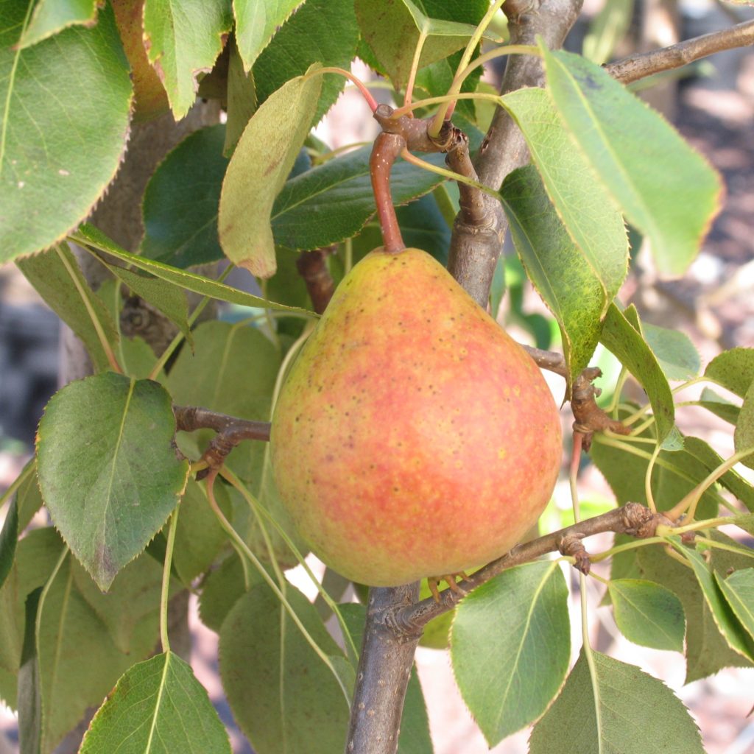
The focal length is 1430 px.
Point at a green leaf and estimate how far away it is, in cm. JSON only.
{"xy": [175, 274], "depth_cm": 35.6}
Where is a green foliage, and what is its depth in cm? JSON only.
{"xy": [109, 469], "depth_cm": 39.4}
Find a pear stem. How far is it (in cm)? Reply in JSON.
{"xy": [381, 188], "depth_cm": 36.6}
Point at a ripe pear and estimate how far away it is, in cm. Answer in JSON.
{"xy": [411, 428], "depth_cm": 33.8}
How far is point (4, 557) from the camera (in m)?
0.424
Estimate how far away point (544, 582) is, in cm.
38.7
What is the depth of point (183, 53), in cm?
34.4
